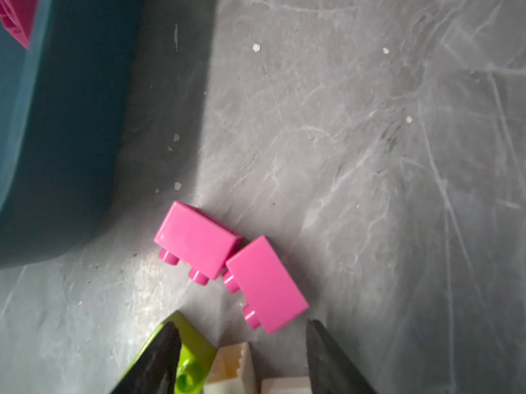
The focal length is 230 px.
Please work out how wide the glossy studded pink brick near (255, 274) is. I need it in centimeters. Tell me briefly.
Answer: The real-world width of the glossy studded pink brick near (255, 274) is close to 2.0 cm.
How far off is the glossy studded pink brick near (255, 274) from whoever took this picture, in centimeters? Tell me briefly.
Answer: The glossy studded pink brick near (255, 274) appears at a camera distance of 9.8 cm.
